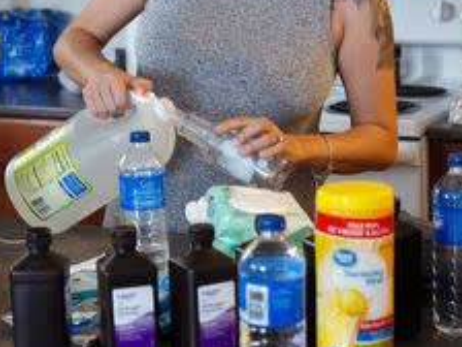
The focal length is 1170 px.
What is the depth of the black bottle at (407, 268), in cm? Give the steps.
Opposite edges: (398, 198), (397, 340)
Physical size ≈ 16.9 cm
Size in the image = √((398 − 397)² + (340 − 198)²) = 142 px
Distance = focal length × physical size ÷ size in the image = 1170 × 16.9 ÷ 142 = 139.2 cm
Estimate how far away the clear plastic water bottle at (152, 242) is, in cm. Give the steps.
Opposite edges: (148, 132), (160, 328)
Physical size ≈ 24.8 cm
Size in the image = √((160 − 148)² + (328 − 132)²) = 196 px
Distance = focal length × physical size ÷ size in the image = 1170 × 24.8 ÷ 196 = 148.0 cm
